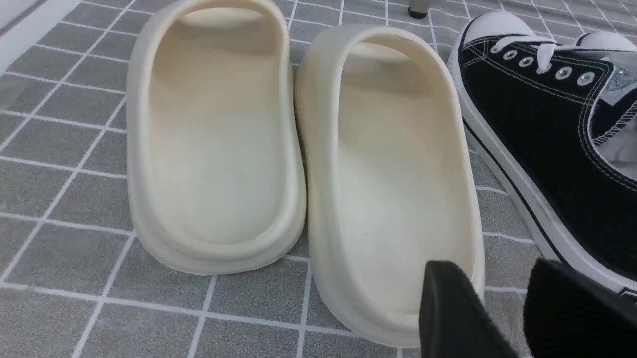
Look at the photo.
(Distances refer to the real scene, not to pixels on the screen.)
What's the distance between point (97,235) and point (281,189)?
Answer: Around 3.9 in, point to point.
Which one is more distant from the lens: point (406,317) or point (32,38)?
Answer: Point (32,38) is further away.
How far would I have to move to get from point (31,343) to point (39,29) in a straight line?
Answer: Approximately 10.7 in.
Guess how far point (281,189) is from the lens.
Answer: It's roughly 9.4 in from the lens.
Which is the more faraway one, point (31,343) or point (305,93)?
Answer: point (305,93)
